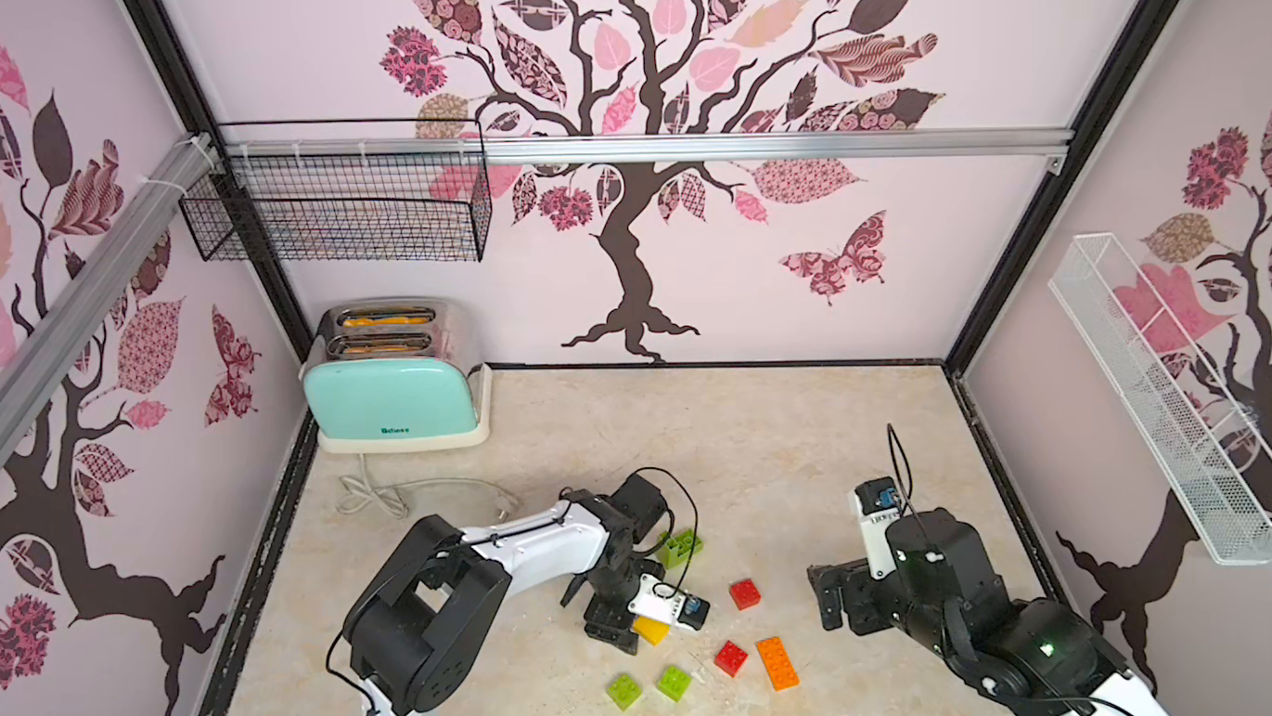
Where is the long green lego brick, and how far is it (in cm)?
(676, 553), 95.6 cm
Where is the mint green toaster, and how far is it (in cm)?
(377, 366), 100.6 cm
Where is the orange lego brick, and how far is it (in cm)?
(781, 672), 87.4 cm
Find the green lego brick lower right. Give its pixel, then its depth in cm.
(673, 683), 85.6 cm
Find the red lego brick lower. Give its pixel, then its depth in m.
(731, 658), 0.872 m
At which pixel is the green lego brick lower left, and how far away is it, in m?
(624, 691), 0.853 m
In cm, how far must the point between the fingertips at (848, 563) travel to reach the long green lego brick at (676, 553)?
26.4
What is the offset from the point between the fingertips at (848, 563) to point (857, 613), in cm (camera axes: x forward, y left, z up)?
-10.0, 2.7, -2.9
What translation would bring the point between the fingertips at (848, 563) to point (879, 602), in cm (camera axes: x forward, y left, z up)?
-11.3, 1.2, -1.5
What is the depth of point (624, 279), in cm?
115.1
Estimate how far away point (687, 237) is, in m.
1.082
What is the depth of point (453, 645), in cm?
50.6
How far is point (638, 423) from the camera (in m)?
1.154
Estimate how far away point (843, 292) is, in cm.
116.6
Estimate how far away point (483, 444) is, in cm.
111.1
